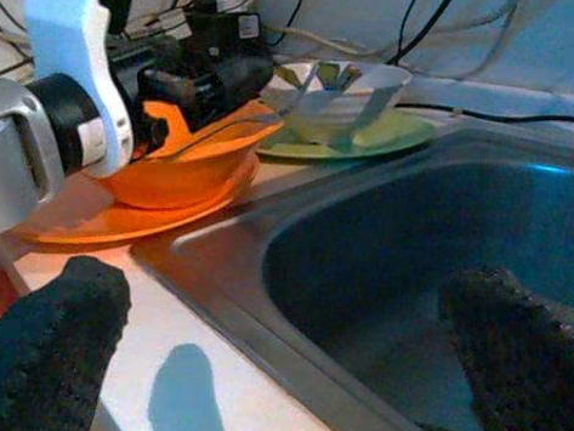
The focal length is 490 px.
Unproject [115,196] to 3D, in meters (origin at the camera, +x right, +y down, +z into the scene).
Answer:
(-0.133, -0.015, 0.367)

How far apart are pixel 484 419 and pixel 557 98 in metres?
0.555

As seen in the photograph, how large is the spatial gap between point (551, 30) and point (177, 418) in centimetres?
54.2

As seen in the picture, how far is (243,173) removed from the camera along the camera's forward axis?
392 mm

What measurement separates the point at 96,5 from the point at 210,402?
0.601ft

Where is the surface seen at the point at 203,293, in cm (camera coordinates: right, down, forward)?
(-5.0, 4.5, 28.2)

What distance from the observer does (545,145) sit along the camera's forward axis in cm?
51.4

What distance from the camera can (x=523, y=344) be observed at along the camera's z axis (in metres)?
0.078

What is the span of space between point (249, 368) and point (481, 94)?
1.662ft

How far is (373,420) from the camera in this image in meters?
0.198

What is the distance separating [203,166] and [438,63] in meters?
0.432

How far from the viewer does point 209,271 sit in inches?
11.95

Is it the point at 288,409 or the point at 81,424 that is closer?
the point at 81,424

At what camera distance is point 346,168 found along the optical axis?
1.534ft

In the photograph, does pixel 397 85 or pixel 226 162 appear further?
pixel 397 85

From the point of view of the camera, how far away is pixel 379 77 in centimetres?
55.6

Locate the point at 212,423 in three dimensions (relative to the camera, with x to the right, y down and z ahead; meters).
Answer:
(-0.031, 0.087, 0.199)

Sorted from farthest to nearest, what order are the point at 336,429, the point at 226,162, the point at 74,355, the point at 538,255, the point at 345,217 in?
the point at 538,255, the point at 345,217, the point at 226,162, the point at 336,429, the point at 74,355

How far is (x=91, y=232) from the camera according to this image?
1.076 ft

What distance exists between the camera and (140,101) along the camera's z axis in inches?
9.79

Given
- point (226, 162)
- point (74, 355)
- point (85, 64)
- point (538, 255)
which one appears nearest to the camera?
point (74, 355)

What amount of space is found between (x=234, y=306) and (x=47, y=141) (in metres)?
0.128
